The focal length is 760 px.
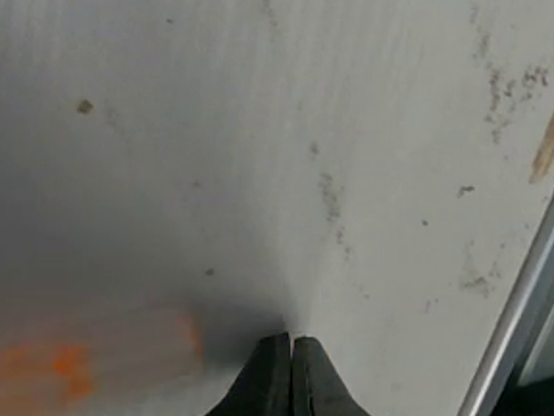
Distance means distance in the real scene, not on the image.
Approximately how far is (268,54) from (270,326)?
0.055 metres

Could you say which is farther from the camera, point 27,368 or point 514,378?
point 514,378

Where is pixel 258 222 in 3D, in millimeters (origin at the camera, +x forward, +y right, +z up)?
(136, -3, -3)

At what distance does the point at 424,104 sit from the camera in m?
0.147

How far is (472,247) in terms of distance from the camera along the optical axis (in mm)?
177

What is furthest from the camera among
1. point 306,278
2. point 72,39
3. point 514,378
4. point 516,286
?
point 514,378

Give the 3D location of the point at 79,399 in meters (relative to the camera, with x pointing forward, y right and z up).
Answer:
(0.130, -0.034, -0.033)

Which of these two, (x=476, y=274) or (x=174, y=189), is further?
(x=476, y=274)

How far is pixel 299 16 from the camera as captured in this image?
0.401 feet

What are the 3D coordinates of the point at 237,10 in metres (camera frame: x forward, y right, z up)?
(0.116, -0.006, 0.030)

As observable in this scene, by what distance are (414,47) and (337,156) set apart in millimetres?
25

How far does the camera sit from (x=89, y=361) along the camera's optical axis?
12.8 cm

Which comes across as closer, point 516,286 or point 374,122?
point 374,122

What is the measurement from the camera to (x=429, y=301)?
0.177 metres

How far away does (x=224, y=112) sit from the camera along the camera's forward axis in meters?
0.122

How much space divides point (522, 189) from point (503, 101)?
0.028 m

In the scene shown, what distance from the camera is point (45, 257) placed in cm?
11.5

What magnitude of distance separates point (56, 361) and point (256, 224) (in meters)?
0.041

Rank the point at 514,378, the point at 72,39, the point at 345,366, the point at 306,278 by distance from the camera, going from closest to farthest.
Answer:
the point at 72,39 < the point at 306,278 < the point at 345,366 < the point at 514,378

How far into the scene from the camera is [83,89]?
0.107 m

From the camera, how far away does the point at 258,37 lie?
120mm

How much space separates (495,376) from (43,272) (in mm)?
138
